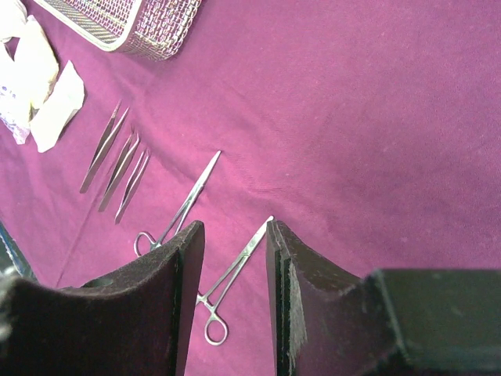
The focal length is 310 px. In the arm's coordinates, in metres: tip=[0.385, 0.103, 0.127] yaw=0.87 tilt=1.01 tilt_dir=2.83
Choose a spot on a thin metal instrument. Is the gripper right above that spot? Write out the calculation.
Thin metal instrument: at (199, 186)
Going straight down, the gripper lands at: (308, 214)
Error right in the image ≈ -0.108 m
Error up in the image ≈ 0.025 m
Image right, in the arm's axes = (cos(yaw), sin(yaw)) = (cos(0.87), sin(0.87)) = (0.645, 0.764)
Image up, in the arm's axes = (-sin(yaw), cos(yaw)) = (-0.764, 0.645)
Move = error right × image right + error up × image up = -0.108 × (0.645, 0.764) + 0.025 × (-0.764, 0.645) = (-0.089, -0.066) m
Target = tip + move = (0.385, 0.103) + (-0.089, -0.066) = (0.296, 0.037) m
Distance to move = √((-0.089)² + (-0.066)²) = 0.111 m
Lined up (within 0.02 m)? 0.111 ≥ 0.02, so no
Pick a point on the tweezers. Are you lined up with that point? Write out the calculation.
Tweezers: at (127, 152)
Going straight down, the gripper lands at: (308, 214)
Error right in the image ≈ -0.209 m
Error up in the image ≈ 0.065 m
Image right, in the arm's axes = (cos(yaw), sin(yaw)) = (cos(0.87), sin(0.87)) = (0.645, 0.764)
Image up, in the arm's axes = (-sin(yaw), cos(yaw)) = (-0.764, 0.645)
Move = error right × image right + error up × image up = -0.209 × (0.645, 0.764) + 0.065 × (-0.764, 0.645) = (-0.184, -0.118) m
Target = tip + move = (0.385, 0.103) + (-0.184, -0.118) = (0.201, -0.015) m
Distance to move = √((-0.184)² + (-0.118)²) = 0.219 m
Lined up (within 0.02 m)? 0.219 ≥ 0.02, so no
